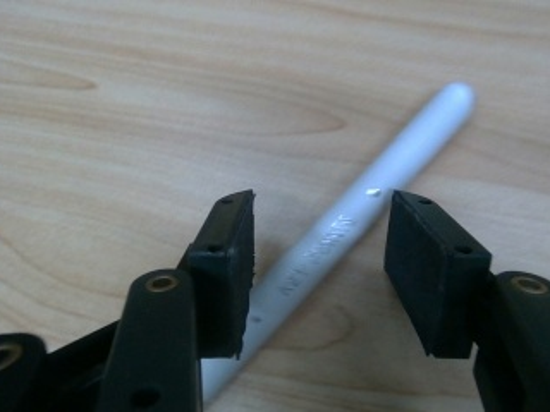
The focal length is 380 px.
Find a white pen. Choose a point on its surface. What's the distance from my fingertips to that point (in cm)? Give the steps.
Where the fingertips would meet: at (314, 227), depth ≈ 11.2 cm
White pen: at (306, 261), depth ≈ 10.7 cm
Ahead = object depth - fingertip depth = 10.7 - 11.2 = -0.5 cm
Right of the fingertips ≈ -0.3 cm
Down from the fingertips ≈ 1.0 cm
Distance = √(ahead² + right² + down²) = √((-0.5)² + (-0.3)² + 1.0²) = 1.2 cm
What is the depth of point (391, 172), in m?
0.113
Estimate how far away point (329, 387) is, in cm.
10.1
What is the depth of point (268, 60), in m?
0.141
